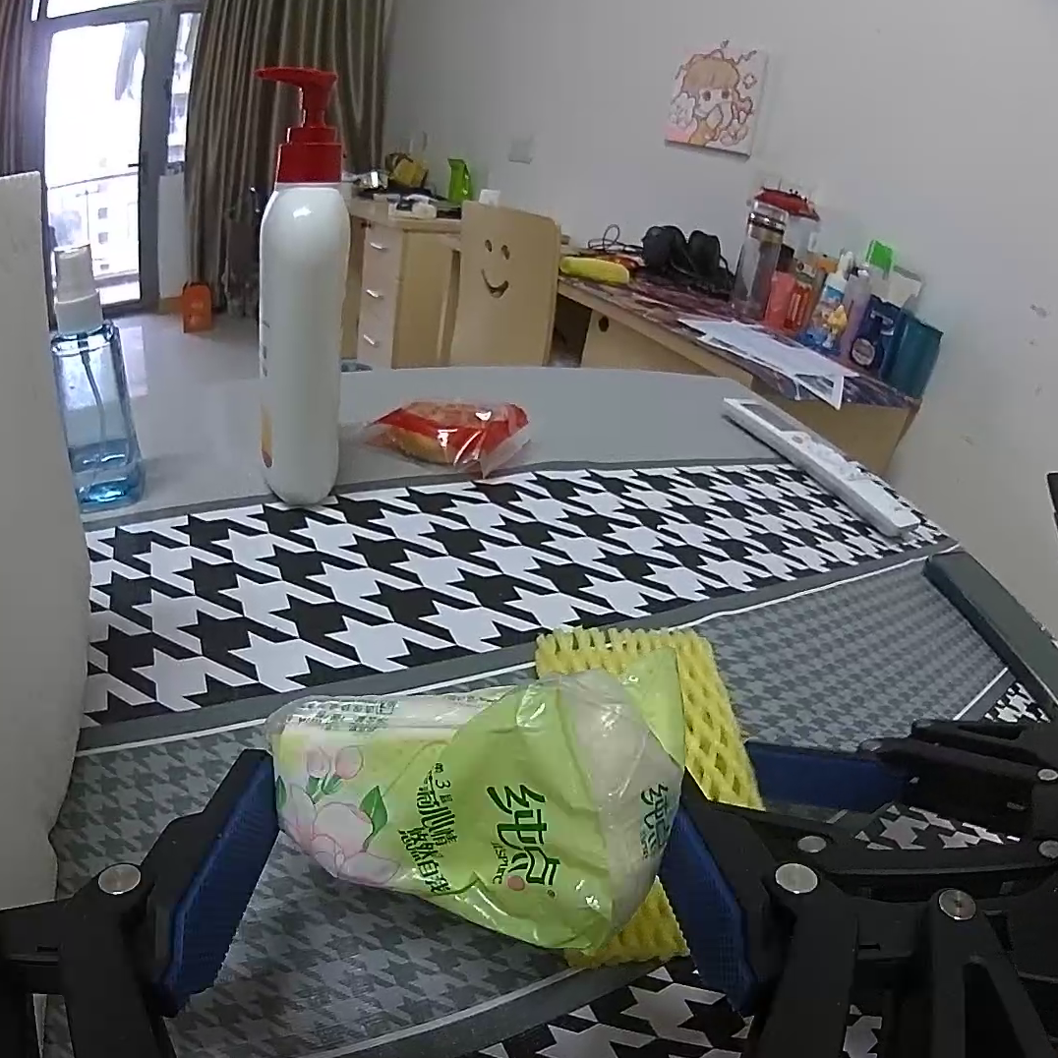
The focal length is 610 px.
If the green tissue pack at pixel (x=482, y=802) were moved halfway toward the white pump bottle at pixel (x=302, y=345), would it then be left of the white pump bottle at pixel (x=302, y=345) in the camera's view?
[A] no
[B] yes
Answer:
[A]
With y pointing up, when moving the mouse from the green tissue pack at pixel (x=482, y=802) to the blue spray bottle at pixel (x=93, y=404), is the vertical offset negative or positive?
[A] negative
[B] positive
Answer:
[B]
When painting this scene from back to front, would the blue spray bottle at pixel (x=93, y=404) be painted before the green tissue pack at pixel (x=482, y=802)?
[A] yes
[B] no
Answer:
[A]
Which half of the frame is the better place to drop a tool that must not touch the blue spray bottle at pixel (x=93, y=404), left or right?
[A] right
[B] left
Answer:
[A]
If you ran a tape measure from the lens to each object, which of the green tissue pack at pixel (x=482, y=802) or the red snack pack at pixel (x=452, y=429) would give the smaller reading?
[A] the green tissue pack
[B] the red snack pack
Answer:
[A]
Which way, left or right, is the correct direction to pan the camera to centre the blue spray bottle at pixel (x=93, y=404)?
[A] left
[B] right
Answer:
[A]
